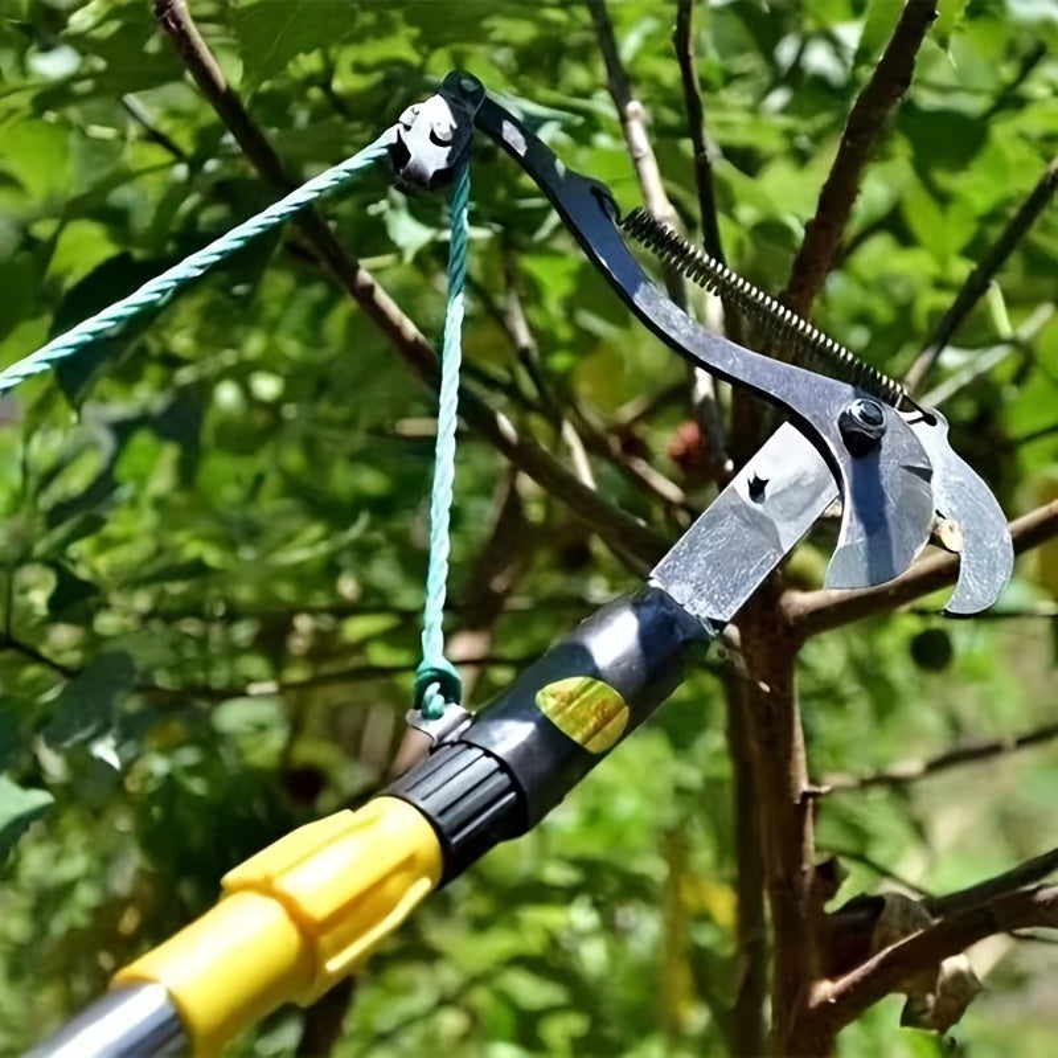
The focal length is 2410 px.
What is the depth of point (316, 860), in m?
0.65
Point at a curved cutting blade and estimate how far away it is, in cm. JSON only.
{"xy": [970, 523], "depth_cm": 77.2}
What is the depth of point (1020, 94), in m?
1.17
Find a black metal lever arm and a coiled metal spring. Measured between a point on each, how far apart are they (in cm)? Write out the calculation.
Black metal lever arm: pixel (786, 386), depth ≈ 76.5 cm
Coiled metal spring: pixel (761, 307), depth ≈ 80.1 cm
Offset across the image ≈ 2.9 cm
Depth offset = 80.1 - 76.5 = 3.6 cm
Distance = √(offset across the image² + depth offset²) = √(2.9² + 3.6²) = 4.6 cm
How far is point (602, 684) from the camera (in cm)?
71.1
